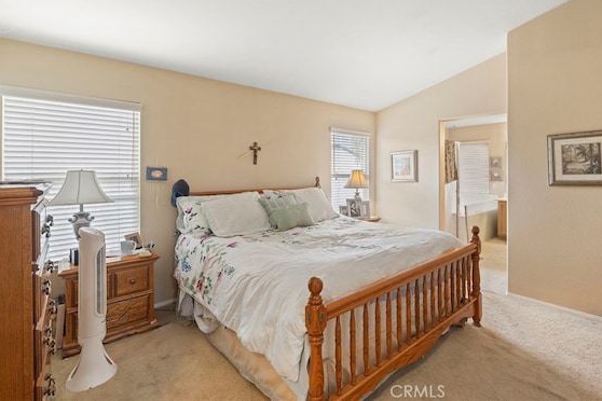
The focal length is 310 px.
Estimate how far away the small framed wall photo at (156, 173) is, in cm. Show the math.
Opposite edges: (145, 173), (167, 174)
Real size ≈ 21.8 cm
Apparent size = √((167 - 145)² + (174 - 173)²) = 22 px
Distance from the camera = focal length · real size / apparent size = 310 · 21.8 / 22 = 307.2 cm
